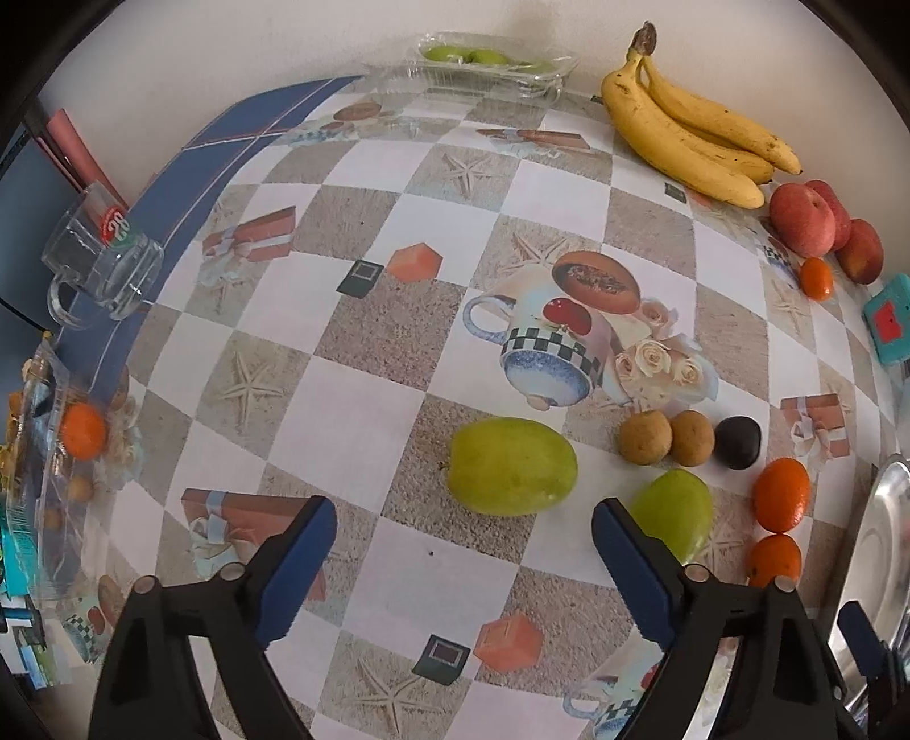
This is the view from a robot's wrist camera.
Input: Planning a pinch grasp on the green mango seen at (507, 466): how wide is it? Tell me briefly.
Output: The green mango seen at (507, 466) is approximately 4.8 cm in width.
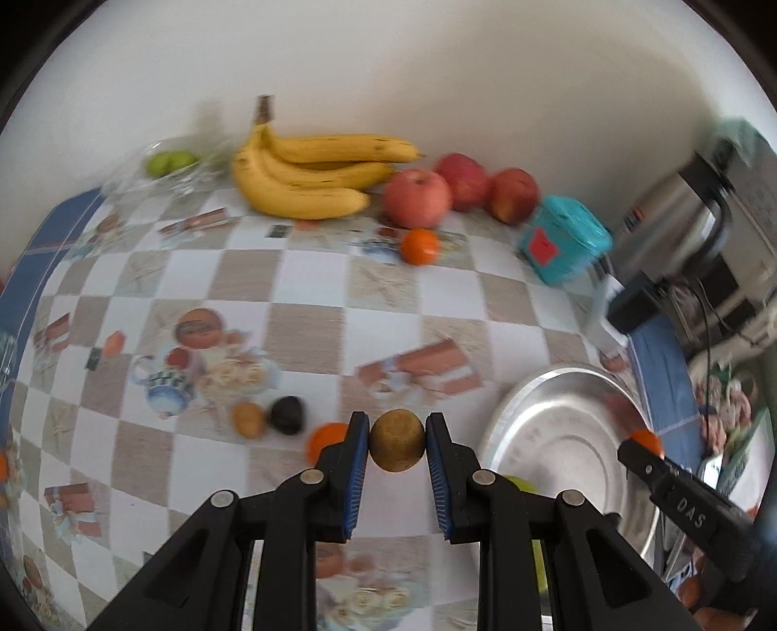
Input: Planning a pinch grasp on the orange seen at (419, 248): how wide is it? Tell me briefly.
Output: The orange seen at (419, 248) is approximately 3.7 cm in width.
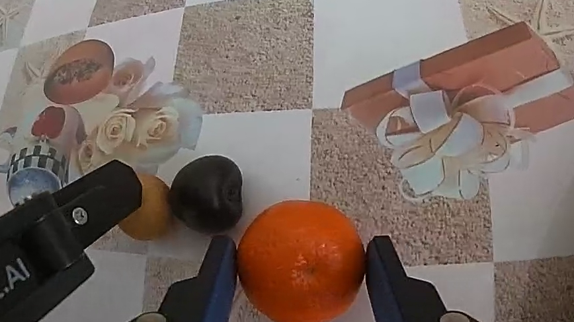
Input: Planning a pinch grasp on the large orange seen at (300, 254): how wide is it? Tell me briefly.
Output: The large orange seen at (300, 254) is approximately 3.8 cm in width.
